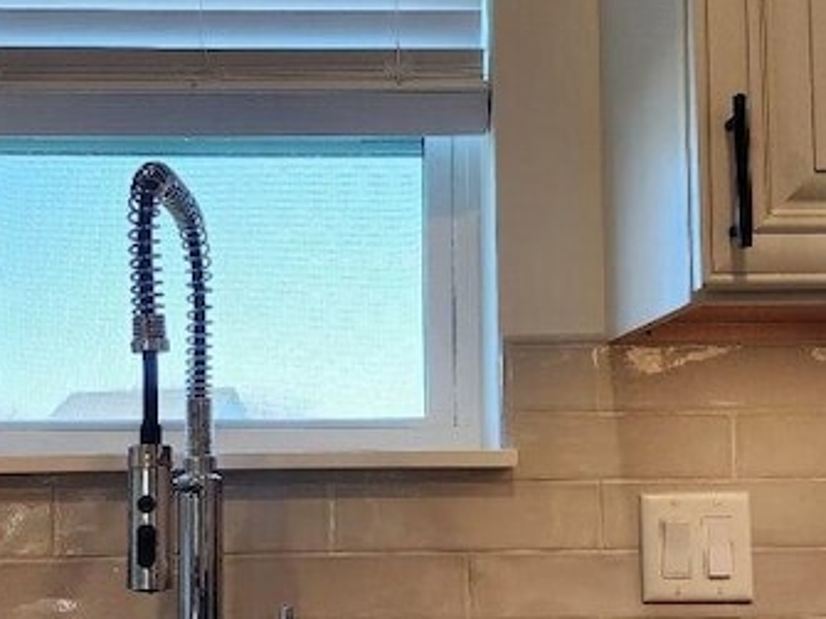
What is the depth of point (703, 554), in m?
1.42
